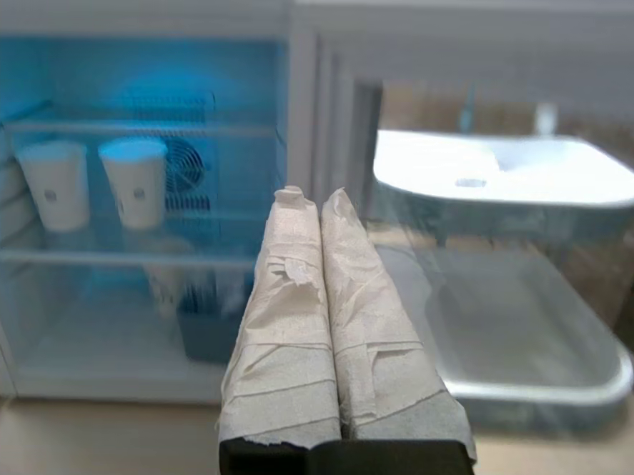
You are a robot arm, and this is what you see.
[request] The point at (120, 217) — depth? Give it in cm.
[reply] 53.6 centimeters
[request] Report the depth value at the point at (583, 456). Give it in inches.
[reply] 21.5 inches
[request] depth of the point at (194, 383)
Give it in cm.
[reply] 53.5 centimeters
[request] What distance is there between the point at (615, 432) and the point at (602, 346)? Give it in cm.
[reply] 10.8 centimeters
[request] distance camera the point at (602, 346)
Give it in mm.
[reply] 633 millimeters
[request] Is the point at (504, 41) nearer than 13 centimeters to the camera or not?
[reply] nope
